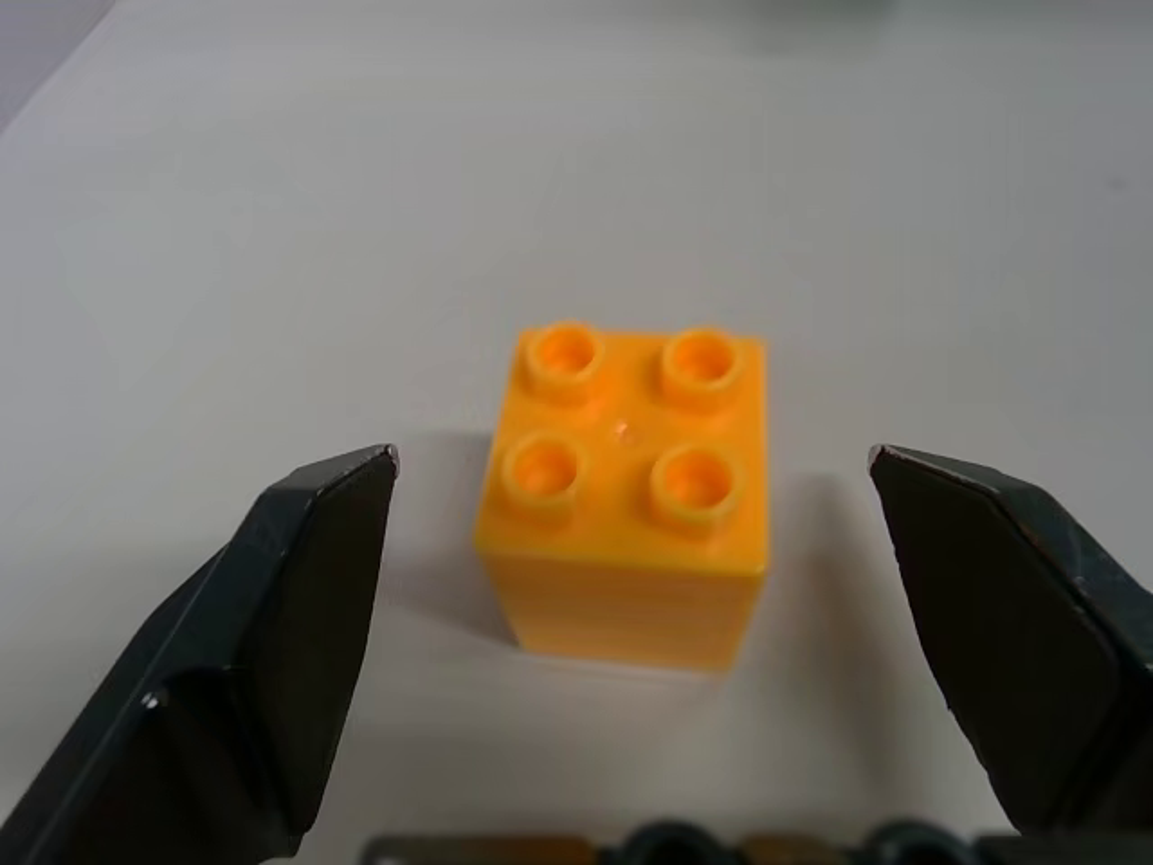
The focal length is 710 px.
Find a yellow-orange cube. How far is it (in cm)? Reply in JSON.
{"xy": [627, 503], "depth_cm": 7.6}
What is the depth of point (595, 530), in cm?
7.5
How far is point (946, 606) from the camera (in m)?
0.08
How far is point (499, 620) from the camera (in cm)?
9.9
